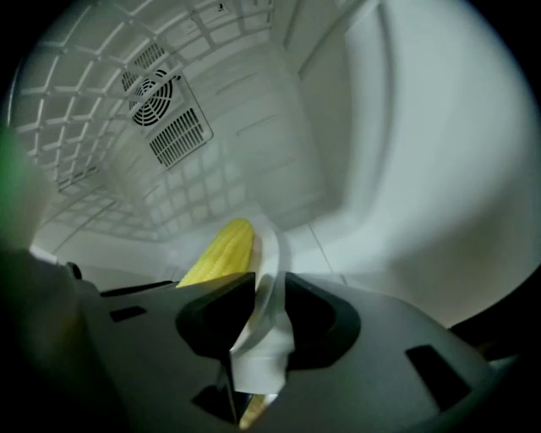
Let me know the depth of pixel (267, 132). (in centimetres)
14.6 cm
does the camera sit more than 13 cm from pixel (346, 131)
no
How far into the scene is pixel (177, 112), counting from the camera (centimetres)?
12.1 cm
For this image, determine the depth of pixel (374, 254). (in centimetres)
9.3 cm
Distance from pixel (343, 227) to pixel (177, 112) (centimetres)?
25.7 cm
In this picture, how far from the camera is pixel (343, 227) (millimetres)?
134 mm
